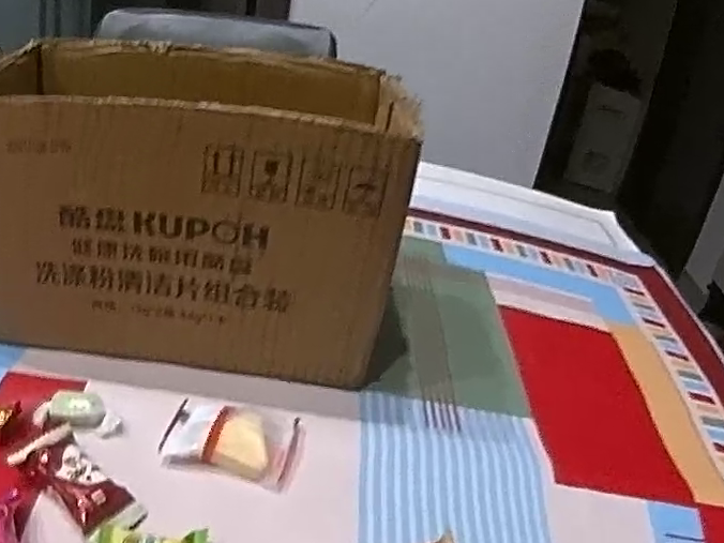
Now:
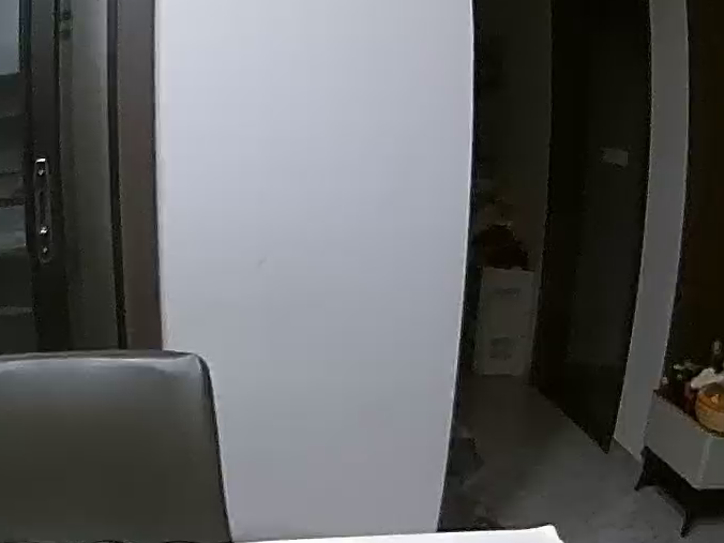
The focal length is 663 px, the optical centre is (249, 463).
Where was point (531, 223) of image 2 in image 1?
[647, 56]
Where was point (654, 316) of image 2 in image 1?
out of view
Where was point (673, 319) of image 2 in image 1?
out of view
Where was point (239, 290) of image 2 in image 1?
[363, 14]
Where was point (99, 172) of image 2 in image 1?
out of view
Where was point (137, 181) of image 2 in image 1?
out of view
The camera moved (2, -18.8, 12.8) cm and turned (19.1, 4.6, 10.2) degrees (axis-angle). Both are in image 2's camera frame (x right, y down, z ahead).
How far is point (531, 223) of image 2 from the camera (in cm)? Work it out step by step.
Match in image 1: (647, 56)
Lens distortion: too large to triangulate
Depth by eye ~ 303.1 cm
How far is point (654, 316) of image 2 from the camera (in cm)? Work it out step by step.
Match in image 1: out of view, so can't triangulate
Depth by eye ~ 207.4 cm
